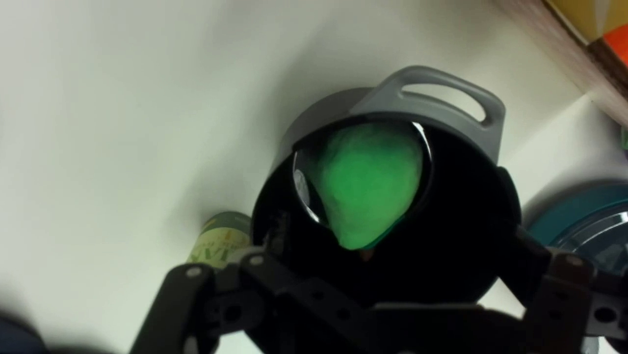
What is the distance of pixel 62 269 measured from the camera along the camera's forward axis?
0.863 feet

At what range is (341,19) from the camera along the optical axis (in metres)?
0.19

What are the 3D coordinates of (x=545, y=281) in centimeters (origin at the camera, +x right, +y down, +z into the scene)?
(6.2, 2.8, 9.7)

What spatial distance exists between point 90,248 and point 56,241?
0.074 ft

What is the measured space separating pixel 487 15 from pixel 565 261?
0.455ft

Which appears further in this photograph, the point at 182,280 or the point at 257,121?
the point at 257,121

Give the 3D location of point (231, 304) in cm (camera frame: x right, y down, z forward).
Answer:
(-2.7, 3.9, 11.3)

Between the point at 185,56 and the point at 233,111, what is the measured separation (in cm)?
3.9

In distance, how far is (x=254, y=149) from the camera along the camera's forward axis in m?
0.22

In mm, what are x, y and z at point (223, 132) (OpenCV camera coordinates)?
(-56, -28, 219)

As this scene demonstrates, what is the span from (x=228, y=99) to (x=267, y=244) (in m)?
0.11

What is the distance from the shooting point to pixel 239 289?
4.41 inches

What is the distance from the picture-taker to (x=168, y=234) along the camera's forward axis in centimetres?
25.0

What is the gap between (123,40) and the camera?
19.8 cm

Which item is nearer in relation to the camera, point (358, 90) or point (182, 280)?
point (182, 280)

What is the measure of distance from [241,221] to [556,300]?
7.09 inches

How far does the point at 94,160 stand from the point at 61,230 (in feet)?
0.21

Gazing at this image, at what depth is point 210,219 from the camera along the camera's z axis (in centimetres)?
24.4

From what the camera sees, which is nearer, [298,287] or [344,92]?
[298,287]

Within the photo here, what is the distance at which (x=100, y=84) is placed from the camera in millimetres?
207

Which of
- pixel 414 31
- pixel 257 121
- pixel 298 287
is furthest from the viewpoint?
pixel 257 121

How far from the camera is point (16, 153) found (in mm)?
225

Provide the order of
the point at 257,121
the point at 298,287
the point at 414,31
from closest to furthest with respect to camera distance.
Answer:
the point at 298,287 < the point at 414,31 < the point at 257,121
